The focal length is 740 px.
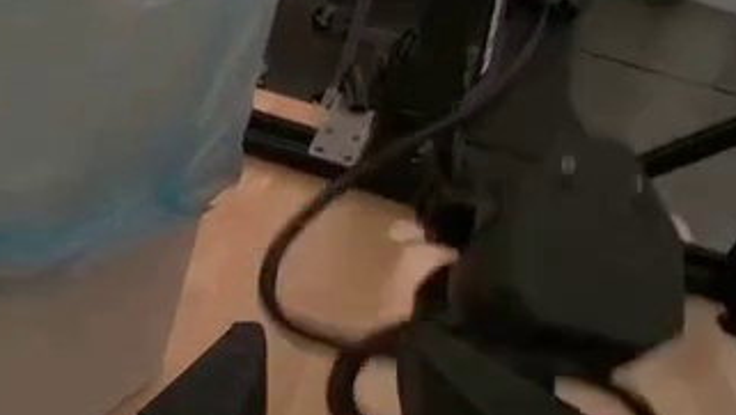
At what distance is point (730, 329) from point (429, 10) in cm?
40.8

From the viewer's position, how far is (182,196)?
0.36m

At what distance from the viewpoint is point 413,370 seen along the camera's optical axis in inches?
3.91

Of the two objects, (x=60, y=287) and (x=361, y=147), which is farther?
(x=361, y=147)

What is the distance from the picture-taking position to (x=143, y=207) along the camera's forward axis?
1.114 ft

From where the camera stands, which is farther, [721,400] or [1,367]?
[721,400]

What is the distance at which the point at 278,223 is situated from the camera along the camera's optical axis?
2.189 feet

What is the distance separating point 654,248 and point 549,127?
11.0 centimetres

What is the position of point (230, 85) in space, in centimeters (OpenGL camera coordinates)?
(-6.8, 5.9, -35.8)

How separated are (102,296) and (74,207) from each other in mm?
78

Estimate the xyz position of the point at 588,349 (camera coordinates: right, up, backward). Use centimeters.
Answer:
(6.7, -4.4, -23.8)

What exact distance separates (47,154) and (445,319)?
16.5 cm

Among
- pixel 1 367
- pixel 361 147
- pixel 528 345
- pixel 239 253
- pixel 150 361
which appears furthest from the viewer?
pixel 361 147

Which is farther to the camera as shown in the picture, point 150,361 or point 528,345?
point 150,361

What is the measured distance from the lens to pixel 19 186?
273mm

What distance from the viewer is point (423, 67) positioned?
0.68m

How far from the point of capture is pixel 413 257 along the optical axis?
681 millimetres

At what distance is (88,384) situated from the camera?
392 mm

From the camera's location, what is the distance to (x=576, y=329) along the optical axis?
230 mm

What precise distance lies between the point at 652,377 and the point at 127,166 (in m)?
0.48

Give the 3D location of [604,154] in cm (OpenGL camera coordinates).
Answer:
(7.7, 1.7, -25.8)

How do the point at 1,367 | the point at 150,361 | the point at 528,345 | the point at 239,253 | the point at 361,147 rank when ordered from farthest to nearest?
the point at 361,147 > the point at 239,253 > the point at 150,361 > the point at 1,367 > the point at 528,345

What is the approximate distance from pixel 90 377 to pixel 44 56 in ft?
0.68
